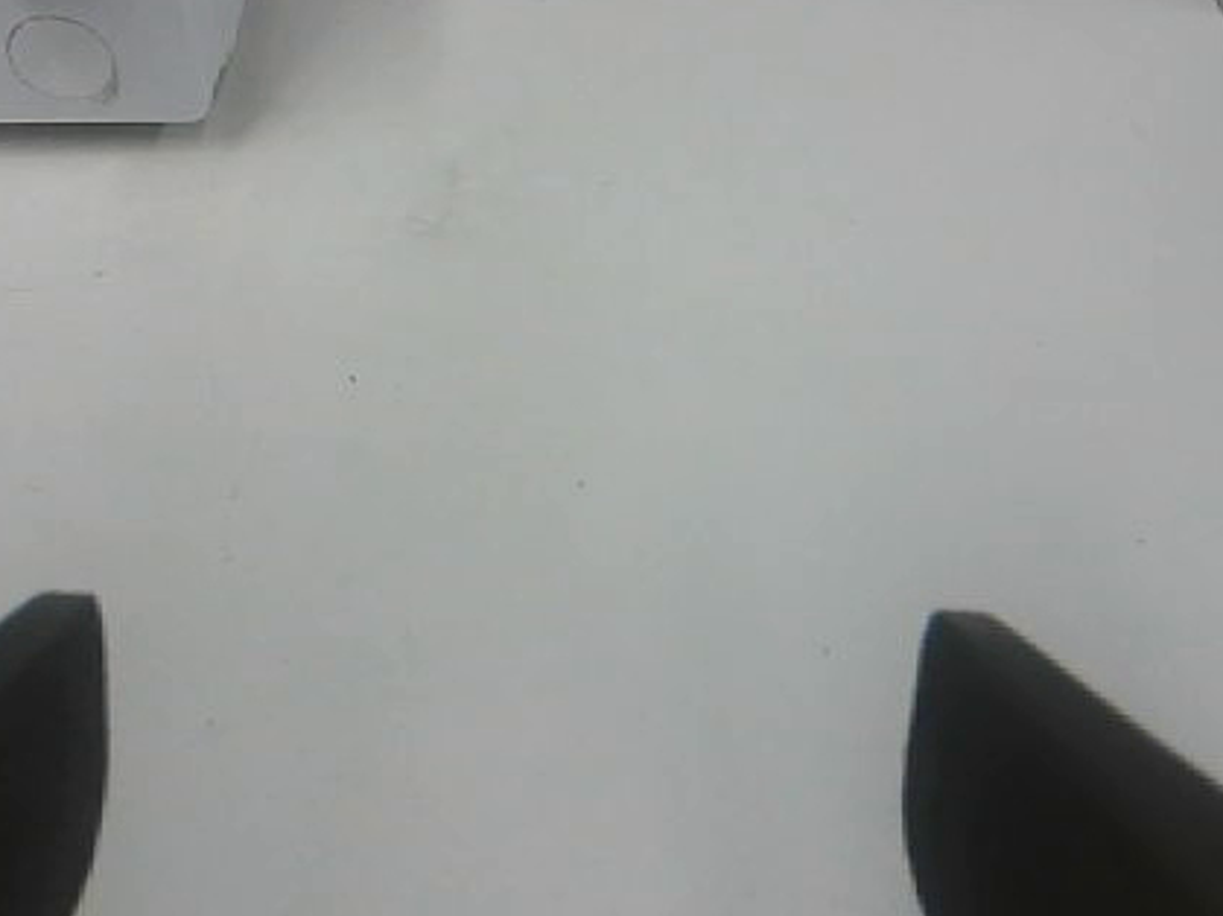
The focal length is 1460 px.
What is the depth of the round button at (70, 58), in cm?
47.3
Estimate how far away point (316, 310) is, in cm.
46.6
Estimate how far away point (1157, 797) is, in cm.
9.1
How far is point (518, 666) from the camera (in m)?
0.379
